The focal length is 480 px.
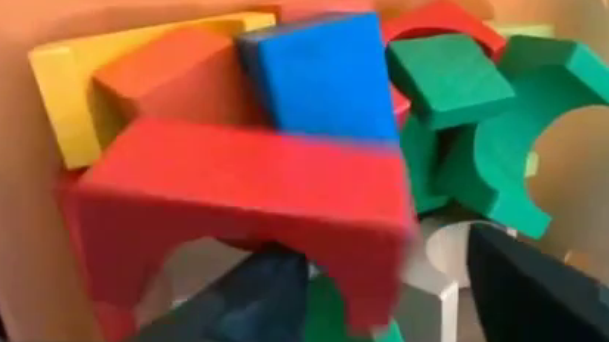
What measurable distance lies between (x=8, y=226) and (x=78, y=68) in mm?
35

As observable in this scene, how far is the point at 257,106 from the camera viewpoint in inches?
4.37

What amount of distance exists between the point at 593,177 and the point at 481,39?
0.073 metres

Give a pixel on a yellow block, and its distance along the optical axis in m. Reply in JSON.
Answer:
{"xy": [67, 92], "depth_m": 0.106}

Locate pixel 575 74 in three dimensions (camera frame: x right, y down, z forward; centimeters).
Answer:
(7.5, -2.7, 12.5)

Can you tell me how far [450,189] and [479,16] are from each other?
0.058 m

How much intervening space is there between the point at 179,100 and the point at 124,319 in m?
0.048

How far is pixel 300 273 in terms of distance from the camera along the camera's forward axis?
86 millimetres

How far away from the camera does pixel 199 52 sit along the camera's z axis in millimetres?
104

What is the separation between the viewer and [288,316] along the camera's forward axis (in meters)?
0.079

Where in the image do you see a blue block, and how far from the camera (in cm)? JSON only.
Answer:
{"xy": [320, 74], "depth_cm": 10.3}

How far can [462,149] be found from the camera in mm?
143

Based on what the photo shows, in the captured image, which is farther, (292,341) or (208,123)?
(208,123)

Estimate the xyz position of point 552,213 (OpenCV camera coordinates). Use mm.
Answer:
(99, 17, 182)

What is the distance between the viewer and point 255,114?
0.112 m

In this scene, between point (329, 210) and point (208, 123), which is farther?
point (208, 123)

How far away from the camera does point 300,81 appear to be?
0.334 feet

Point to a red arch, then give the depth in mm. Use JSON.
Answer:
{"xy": [249, 195], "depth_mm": 85}

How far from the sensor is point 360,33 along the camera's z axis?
0.102 m

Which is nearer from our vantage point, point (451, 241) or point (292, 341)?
point (292, 341)
